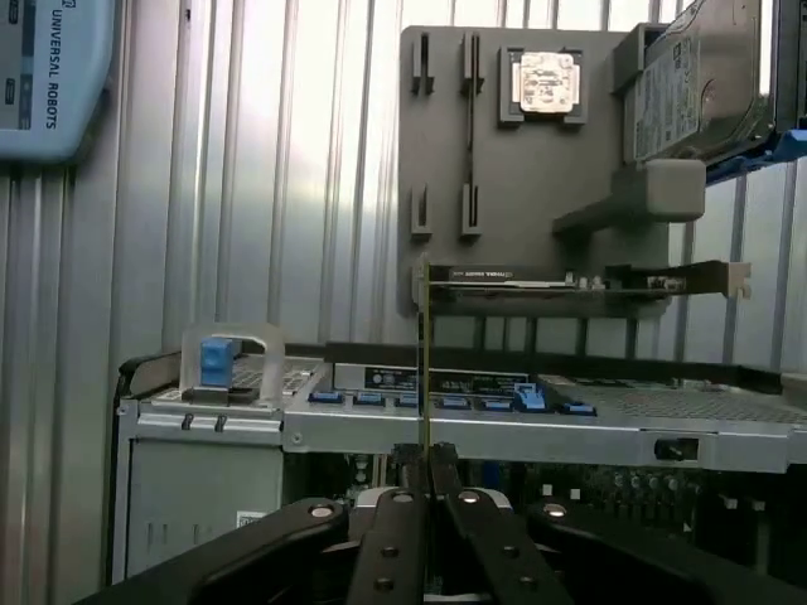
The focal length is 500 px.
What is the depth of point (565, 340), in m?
0.384
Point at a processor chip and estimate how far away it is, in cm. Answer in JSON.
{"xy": [550, 74], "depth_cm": 35.7}
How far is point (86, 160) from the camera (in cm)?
36.6
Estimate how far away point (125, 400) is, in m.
0.214
